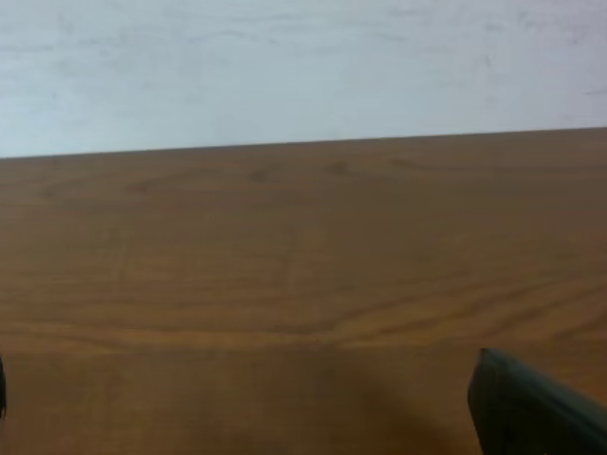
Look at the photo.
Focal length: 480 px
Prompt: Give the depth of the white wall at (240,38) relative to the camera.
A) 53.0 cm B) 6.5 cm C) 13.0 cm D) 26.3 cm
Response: A

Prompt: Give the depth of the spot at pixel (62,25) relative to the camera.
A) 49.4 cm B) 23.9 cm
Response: A

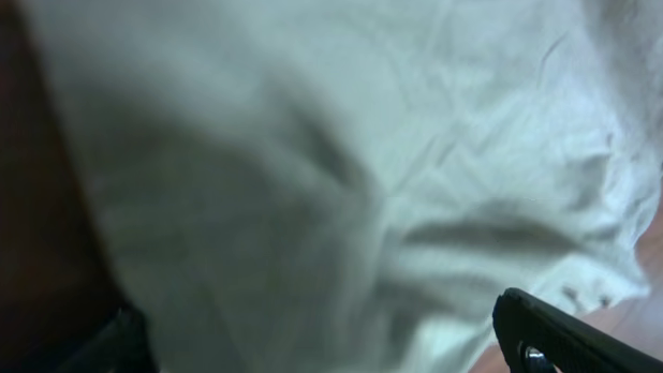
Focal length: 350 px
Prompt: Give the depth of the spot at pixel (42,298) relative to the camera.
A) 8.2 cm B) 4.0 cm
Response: A

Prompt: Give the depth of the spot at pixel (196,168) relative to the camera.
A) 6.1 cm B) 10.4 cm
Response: B

